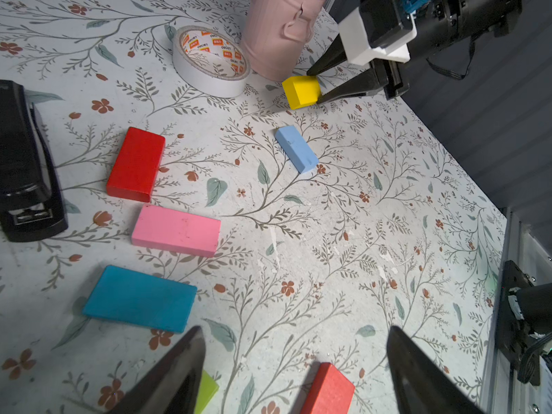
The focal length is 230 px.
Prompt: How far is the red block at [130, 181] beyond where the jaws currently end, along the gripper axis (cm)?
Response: Around 11.1 centimeters.

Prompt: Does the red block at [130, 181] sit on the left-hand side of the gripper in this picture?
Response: Yes.

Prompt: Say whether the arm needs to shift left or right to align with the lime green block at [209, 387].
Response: Left.

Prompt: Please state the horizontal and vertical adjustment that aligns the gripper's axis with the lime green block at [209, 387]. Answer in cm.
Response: 5.5 centimeters to the left, then 7.6 centimeters down.

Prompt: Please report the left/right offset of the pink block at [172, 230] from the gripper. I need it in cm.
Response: 9.6 centimeters to the left.

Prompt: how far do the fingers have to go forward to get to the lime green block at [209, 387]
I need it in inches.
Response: Around 0.9 inches.

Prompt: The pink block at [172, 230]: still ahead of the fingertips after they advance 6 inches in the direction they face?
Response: No.

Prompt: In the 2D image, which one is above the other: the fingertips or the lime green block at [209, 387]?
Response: The fingertips.

